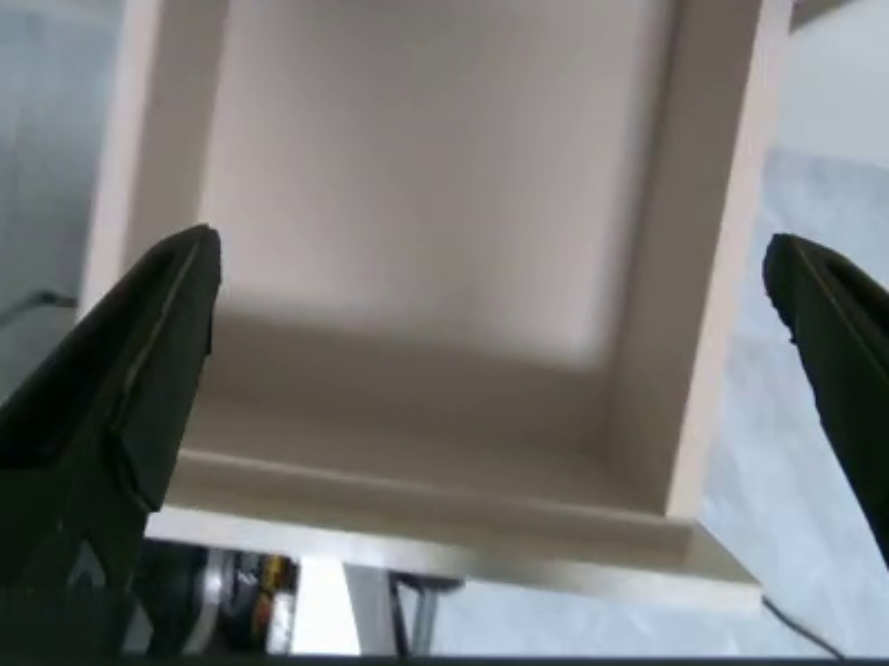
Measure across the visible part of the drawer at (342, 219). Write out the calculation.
Physical size ~ 36.7 cm
Opposite edges: (98, 189), (746, 270)
Apparent size = sqrt((746 - 98)**2 + (270 - 189)**2) = 653 px
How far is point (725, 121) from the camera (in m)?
0.434
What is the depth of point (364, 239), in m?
0.541
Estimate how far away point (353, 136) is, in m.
0.536
